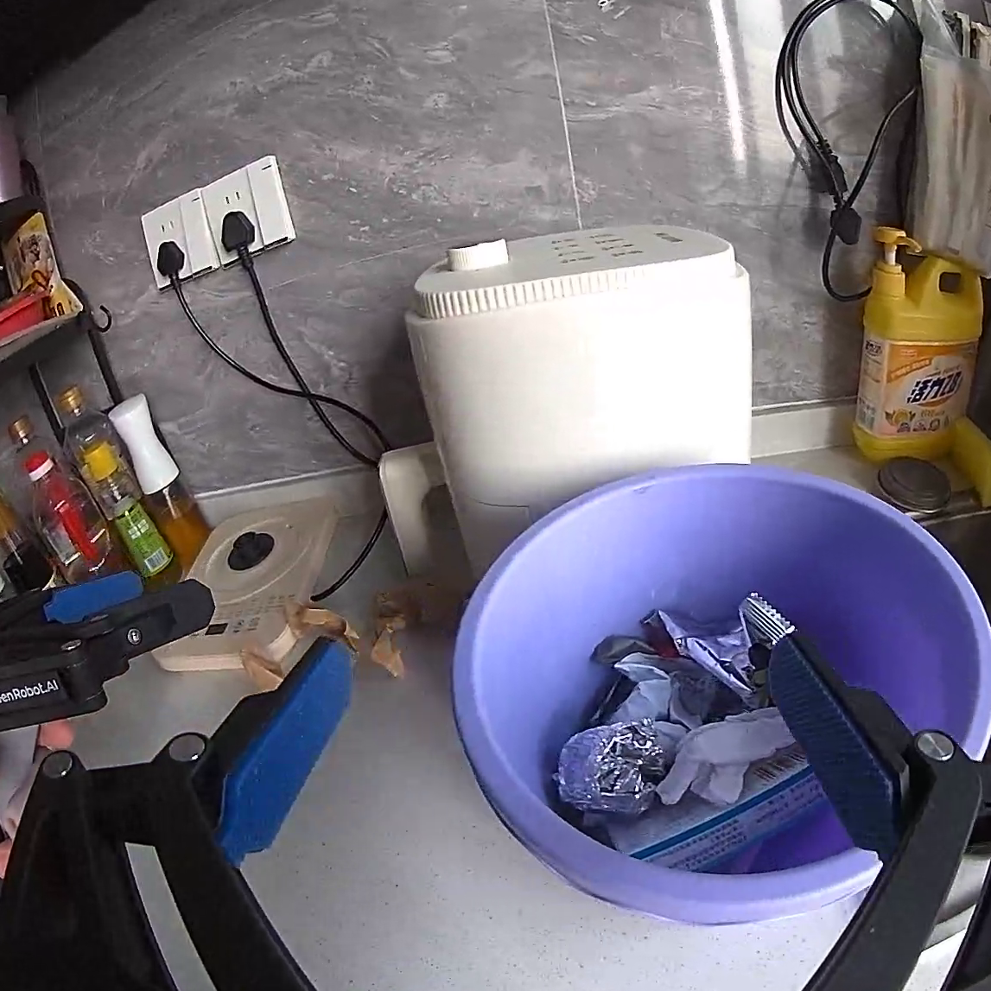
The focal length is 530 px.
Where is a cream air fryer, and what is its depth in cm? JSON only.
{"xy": [574, 362], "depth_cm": 24.9}
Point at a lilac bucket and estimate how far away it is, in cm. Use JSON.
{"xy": [689, 538], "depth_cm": 25.2}
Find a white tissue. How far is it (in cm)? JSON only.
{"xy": [714, 756], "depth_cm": 19.4}
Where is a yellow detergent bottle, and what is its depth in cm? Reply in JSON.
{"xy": [920, 315], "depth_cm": 38.9}
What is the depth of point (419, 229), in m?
0.42
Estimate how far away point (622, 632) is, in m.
0.27
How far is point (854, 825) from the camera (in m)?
0.06
